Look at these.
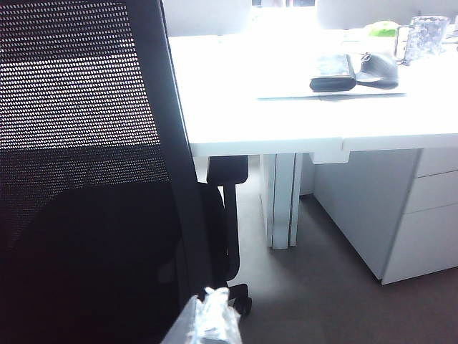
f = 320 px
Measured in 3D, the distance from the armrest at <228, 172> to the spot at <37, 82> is 35.6 cm.
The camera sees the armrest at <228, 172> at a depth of 64.2 cm.
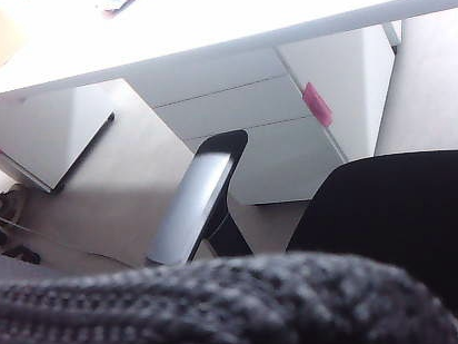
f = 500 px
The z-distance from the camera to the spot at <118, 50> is 80.8 cm.
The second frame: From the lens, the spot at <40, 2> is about 131.5 cm away.
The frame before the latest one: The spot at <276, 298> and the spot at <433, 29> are 91.2 cm apart.
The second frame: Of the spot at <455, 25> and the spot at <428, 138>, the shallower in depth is the spot at <428, 138>.
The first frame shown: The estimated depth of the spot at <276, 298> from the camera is 113.2 cm.
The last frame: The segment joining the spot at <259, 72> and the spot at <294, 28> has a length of 47.7 cm.
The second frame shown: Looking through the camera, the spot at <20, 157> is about 218.3 cm away.
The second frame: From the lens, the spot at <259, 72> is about 104.1 cm away.
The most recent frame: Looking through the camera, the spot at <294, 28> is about 56.6 cm away.
